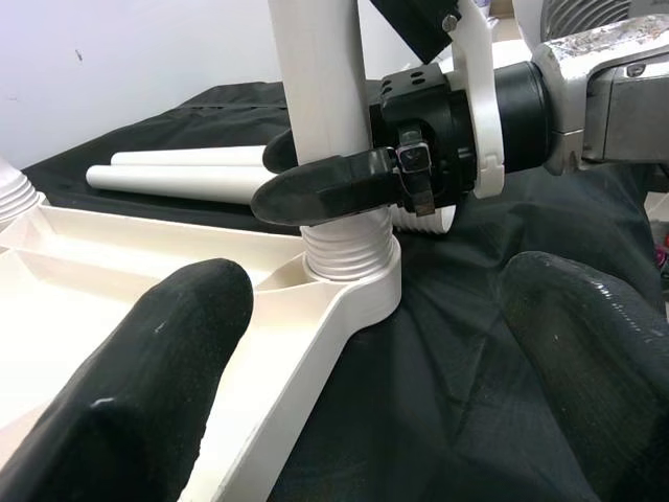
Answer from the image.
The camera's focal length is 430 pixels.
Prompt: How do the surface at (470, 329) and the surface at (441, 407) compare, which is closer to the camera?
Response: That's the surface at (441, 407).

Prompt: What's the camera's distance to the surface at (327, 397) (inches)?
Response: Close to 7.5in.

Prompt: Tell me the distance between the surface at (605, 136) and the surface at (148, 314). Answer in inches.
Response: Just about 7.3in.

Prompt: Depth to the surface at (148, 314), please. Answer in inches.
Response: That's 2.8in.

